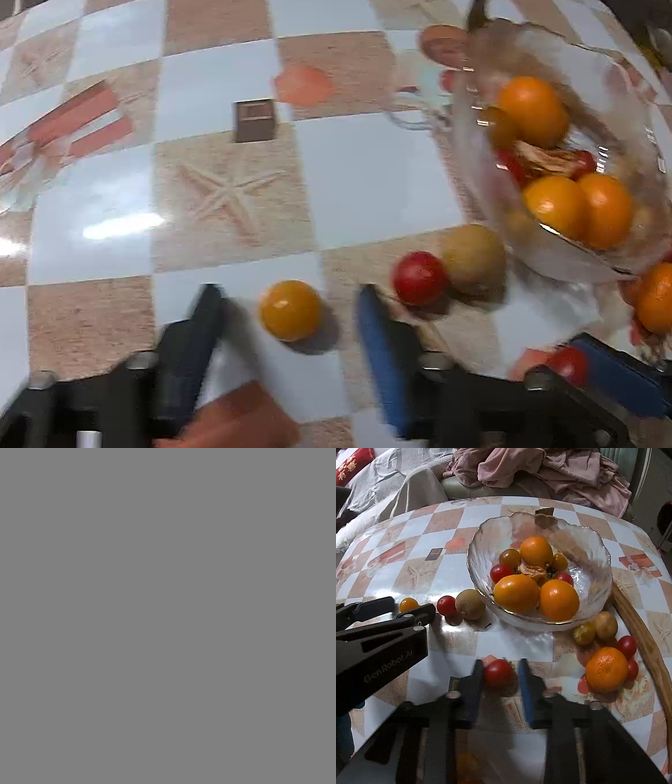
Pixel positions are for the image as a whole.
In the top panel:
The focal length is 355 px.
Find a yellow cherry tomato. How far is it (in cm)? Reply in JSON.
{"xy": [289, 309], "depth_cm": 10.9}
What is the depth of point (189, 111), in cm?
16.4
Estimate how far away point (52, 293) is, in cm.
12.5
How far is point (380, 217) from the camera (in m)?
0.141
